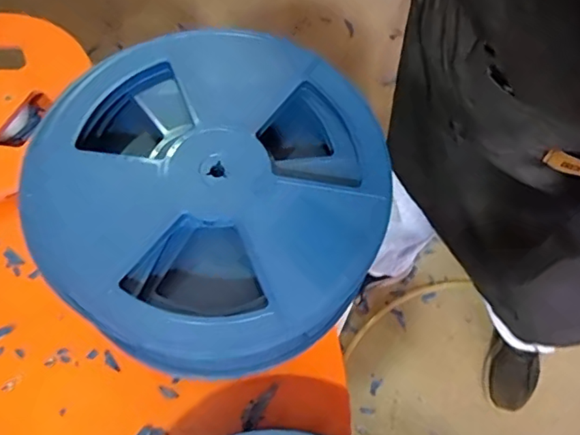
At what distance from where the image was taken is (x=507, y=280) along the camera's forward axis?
2.048ft

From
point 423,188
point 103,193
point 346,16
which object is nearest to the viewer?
point 103,193

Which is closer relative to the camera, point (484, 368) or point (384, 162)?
point (384, 162)

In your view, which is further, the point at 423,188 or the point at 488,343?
the point at 488,343

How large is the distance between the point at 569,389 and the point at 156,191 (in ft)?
3.218

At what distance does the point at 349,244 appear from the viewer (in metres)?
0.490

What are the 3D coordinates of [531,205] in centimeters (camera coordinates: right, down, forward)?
(25.8, -1.3, 57.7)

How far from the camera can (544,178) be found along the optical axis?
49.5cm

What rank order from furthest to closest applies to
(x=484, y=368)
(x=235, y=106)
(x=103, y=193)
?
1. (x=484, y=368)
2. (x=235, y=106)
3. (x=103, y=193)

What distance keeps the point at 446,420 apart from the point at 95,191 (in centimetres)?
84.8

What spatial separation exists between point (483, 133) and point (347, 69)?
36.42 inches

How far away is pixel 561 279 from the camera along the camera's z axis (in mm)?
582

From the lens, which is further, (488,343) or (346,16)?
(346,16)

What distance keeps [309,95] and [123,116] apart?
7.48 inches

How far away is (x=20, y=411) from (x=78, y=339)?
0.091 metres

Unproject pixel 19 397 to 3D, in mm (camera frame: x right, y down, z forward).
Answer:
(-292, 194, 591)

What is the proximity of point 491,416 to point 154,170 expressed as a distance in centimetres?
87.9

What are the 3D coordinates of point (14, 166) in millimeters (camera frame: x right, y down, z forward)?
(-336, -63, 660)

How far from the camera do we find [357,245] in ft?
1.605

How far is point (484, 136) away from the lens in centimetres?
47.0

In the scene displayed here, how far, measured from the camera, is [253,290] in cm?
51.2

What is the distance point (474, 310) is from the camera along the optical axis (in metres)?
1.125

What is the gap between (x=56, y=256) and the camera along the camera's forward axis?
0.472 m
